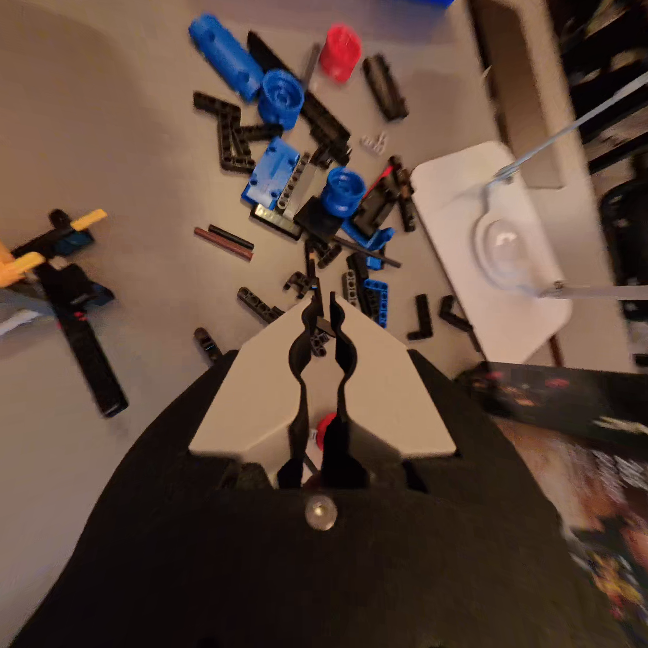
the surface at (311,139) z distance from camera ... 224 millimeters
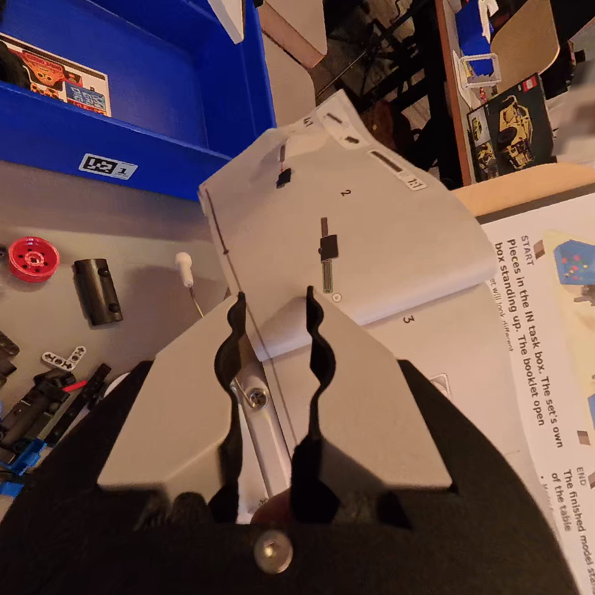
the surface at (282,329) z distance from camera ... 156 millimeters
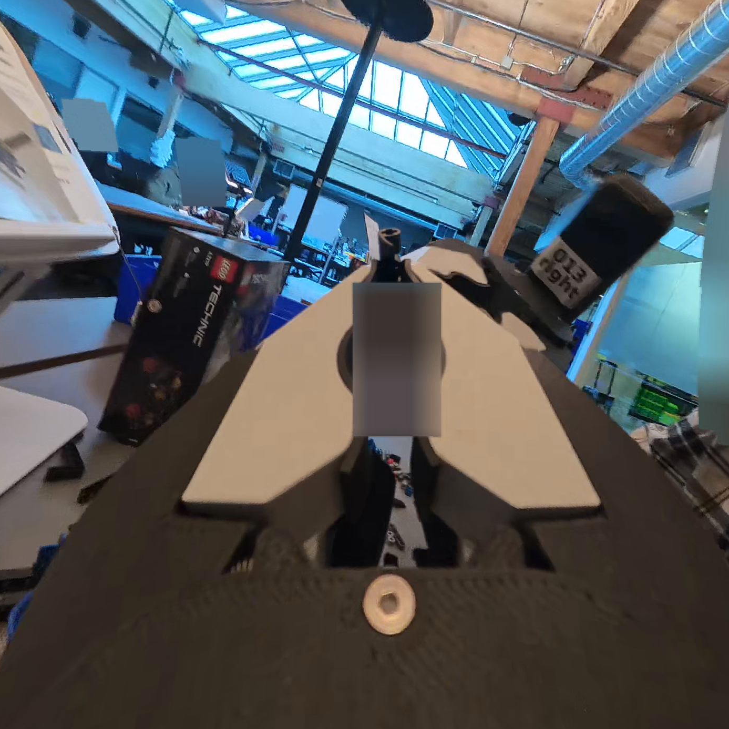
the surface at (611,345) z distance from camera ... 4008 millimeters
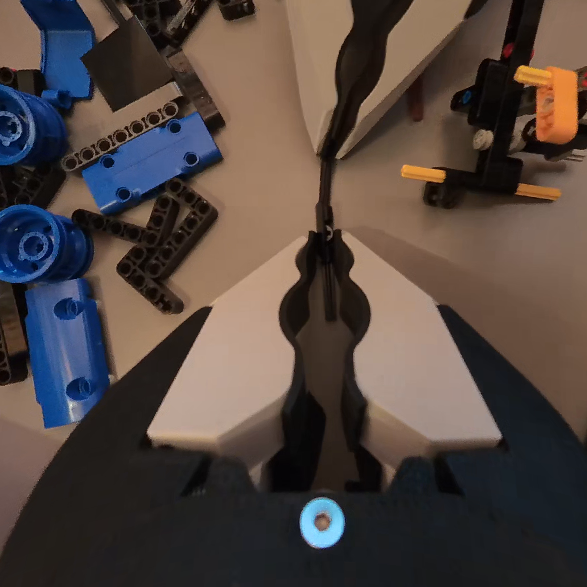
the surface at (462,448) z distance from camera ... 62 millimeters
